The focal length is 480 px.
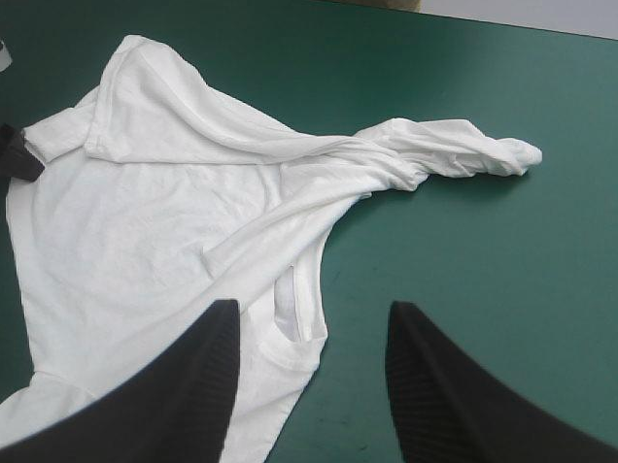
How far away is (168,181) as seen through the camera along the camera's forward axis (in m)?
0.530

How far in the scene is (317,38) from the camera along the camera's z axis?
0.642 meters

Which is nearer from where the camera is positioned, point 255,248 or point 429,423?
point 429,423

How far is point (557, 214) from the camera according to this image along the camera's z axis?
1.607ft

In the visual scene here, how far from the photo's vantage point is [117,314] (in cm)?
45.8

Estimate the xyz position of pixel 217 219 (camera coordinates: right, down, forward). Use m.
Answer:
(-0.096, -0.012, 0.501)

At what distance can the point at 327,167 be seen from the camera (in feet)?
1.713

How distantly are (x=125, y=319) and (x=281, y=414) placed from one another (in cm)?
17.0

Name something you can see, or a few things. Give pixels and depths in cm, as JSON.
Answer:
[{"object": "T-shirt", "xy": [174, 221], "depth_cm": 50.3}]

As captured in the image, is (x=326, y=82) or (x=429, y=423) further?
(x=326, y=82)

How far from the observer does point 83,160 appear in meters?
0.551

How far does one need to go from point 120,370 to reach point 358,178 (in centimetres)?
29.1

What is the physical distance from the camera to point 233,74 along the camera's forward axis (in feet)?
2.019

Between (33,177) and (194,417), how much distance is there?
54.4cm

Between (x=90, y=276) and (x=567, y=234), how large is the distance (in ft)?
1.545

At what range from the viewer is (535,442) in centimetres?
6.6

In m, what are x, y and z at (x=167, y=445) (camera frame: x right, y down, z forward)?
(-0.019, 0.029, 0.067)
